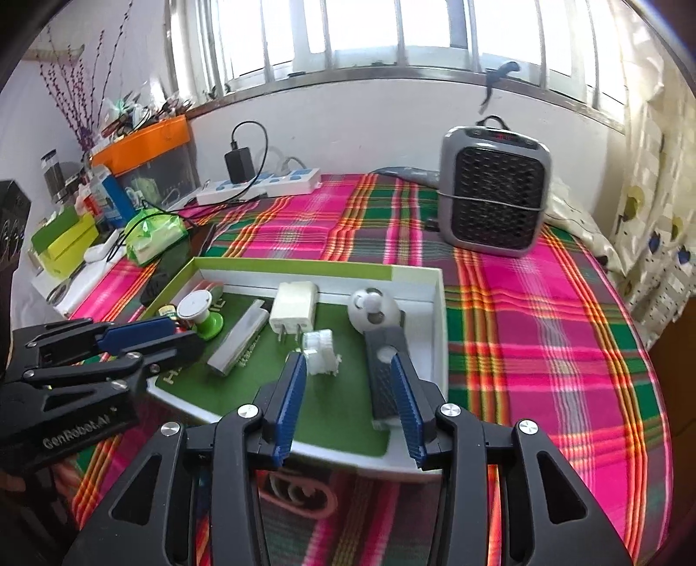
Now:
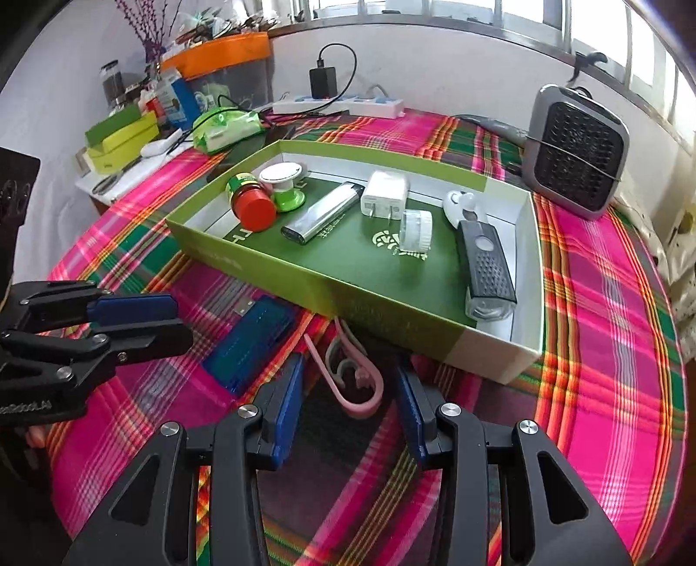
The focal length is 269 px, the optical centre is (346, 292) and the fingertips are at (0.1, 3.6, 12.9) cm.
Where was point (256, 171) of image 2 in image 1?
[177, 299]
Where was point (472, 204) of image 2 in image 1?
[376, 304]
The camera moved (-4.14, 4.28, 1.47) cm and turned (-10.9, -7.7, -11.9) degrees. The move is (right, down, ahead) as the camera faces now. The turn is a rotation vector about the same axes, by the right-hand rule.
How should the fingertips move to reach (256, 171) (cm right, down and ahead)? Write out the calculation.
Same point in image 1: (177, 299)
Lens distortion: too large to triangulate
Estimated depth ~ 22.6 cm
Right of the camera ~ -8.5 cm
Down from the camera ~ -11.4 cm
Offset = (right, down, depth) - fingertips = (-8.5, -11.4, 22.6) - (0.1, 3.6, 12.9) = (-8.6, -15.0, 9.7) cm
If I closed now, would that point be between the fingertips? no
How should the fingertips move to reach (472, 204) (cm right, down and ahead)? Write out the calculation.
Same point in image 1: (376, 304)
Lens distortion: too large to triangulate
Estimated depth ~ 16.7 cm
Right of the camera ~ 8.9 cm
Down from the camera ~ -6.2 cm
Offset = (right, down, depth) - fingertips = (8.9, -6.2, 16.7) - (0.1, 3.6, 12.9) = (8.8, -9.8, 3.8) cm
If I closed now, would that point be between the fingertips? no
